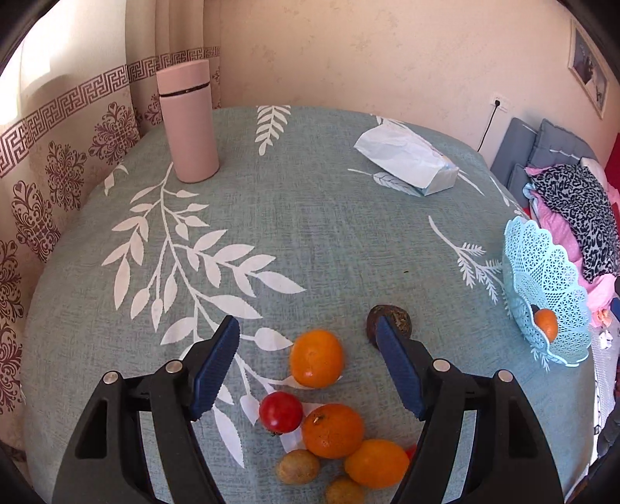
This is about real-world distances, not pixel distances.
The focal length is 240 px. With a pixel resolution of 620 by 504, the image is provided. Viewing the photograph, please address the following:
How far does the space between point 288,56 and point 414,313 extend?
1090 mm

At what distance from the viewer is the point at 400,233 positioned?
0.845 feet

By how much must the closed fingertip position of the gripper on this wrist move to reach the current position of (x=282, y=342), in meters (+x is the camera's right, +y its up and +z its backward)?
(-0.019, -0.031, -0.042)

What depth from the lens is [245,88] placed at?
0.86 metres

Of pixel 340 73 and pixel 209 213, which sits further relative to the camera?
pixel 340 73

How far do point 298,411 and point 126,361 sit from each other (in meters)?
0.14

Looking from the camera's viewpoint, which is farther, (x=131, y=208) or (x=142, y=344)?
(x=131, y=208)

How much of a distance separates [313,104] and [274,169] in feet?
2.89

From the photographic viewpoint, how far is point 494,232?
0.944ft

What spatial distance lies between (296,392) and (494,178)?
0.58 m

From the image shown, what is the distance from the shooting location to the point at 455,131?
104.7 centimetres

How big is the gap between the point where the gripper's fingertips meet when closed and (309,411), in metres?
0.08

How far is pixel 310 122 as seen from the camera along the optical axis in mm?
383

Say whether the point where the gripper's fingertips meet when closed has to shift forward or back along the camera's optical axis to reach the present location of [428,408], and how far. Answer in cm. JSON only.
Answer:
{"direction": "back", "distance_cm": 7.3}

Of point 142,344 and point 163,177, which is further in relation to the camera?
point 163,177

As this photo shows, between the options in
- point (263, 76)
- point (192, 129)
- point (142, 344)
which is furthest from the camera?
point (263, 76)

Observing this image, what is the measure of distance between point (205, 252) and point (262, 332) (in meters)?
0.10

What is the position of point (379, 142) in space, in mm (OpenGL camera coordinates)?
(99, 156, -290)

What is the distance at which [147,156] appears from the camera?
1.005 feet

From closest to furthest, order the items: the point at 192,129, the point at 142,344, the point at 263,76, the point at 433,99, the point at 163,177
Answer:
the point at 142,344 < the point at 192,129 < the point at 163,177 < the point at 263,76 < the point at 433,99

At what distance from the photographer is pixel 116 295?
16.7cm

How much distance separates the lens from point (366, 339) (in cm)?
18.1

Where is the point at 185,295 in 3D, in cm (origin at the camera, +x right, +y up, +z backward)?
(-10.6, -3.4, -18.6)

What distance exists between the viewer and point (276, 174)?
30.0 centimetres

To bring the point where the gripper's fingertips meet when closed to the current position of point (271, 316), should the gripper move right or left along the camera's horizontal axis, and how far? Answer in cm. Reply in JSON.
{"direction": "left", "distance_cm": 2.9}

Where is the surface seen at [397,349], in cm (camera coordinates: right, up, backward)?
(3.7, -3.8, -8.7)

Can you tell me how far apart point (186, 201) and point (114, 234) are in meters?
0.10
